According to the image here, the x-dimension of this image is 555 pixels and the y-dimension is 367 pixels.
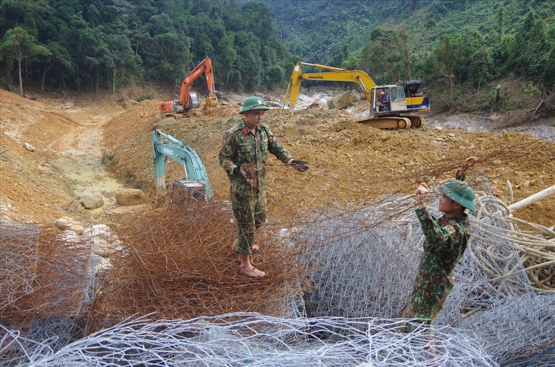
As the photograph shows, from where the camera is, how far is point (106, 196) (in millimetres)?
11492

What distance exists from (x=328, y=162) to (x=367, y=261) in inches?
247

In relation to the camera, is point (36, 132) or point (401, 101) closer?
point (401, 101)

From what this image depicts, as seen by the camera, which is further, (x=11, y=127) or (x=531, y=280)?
(x=11, y=127)

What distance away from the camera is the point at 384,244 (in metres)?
3.77

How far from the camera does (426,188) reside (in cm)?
276

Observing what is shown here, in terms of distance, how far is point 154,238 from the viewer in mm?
3721

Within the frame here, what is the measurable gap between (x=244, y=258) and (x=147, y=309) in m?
0.86

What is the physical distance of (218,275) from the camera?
11.1 ft

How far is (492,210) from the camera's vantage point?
14.0 feet

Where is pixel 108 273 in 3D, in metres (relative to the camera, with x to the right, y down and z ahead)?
(-1.47, 0.79, 3.62)

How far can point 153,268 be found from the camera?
3.29 metres

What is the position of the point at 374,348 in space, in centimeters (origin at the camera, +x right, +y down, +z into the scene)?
(56, 95, 240)

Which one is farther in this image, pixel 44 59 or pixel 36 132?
pixel 44 59

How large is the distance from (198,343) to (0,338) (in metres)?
1.26

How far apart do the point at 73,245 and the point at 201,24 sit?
49.0m

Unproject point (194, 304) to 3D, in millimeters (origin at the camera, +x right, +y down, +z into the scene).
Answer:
(-638, 929, 3199)

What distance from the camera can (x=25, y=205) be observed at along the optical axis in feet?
27.3

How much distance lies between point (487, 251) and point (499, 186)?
437cm

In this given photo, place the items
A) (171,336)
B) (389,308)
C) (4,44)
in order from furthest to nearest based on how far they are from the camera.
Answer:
(4,44) > (389,308) > (171,336)

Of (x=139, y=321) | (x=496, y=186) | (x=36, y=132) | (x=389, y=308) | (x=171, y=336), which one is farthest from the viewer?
(x=36, y=132)

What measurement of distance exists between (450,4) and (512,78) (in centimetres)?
3485

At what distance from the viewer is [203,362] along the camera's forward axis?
2.36 m
